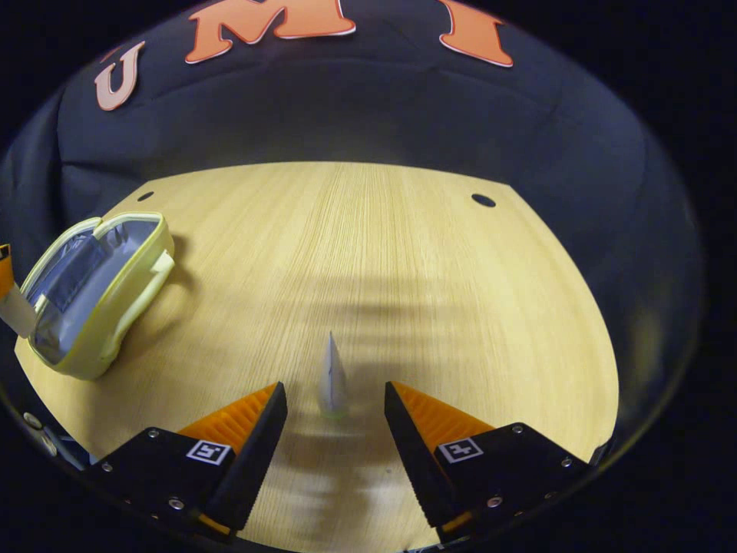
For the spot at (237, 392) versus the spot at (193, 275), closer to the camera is the spot at (237, 392).
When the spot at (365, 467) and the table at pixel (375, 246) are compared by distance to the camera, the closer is the spot at (365, 467).
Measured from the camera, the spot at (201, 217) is 0.348 m away.
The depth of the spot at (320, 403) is 0.177 m.
